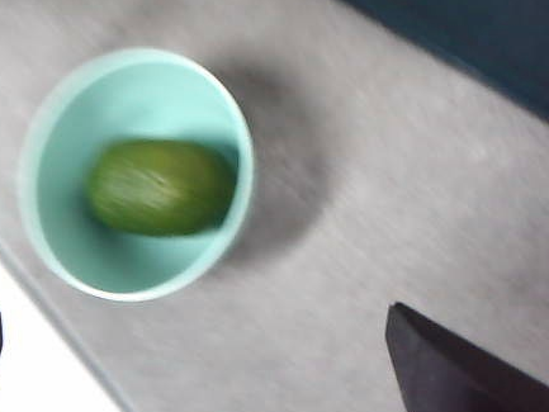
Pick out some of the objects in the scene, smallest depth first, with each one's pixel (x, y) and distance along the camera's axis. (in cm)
1. green avocado: [141, 186]; 26.8 cm
2. mint green bowl: [126, 93]; 30.2 cm

